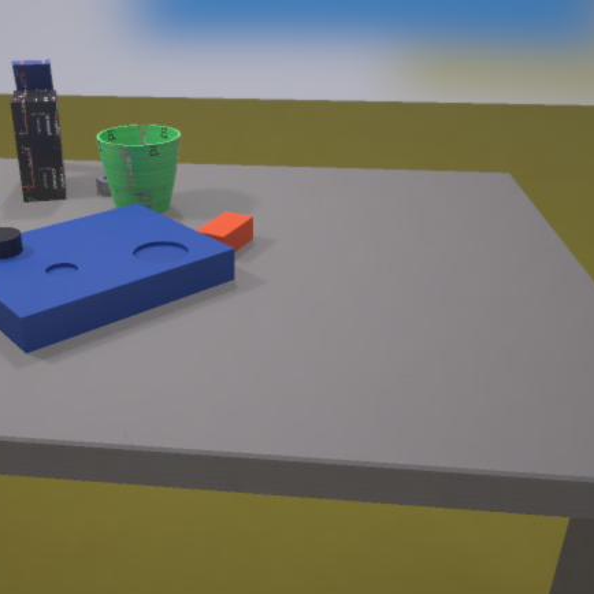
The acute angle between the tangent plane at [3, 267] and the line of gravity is 90 deg.
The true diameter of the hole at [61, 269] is 1 inch.
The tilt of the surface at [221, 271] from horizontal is 90 deg.
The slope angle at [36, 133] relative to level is 90 deg.
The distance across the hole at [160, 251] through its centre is 2 inches.
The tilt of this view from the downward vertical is 63 deg.
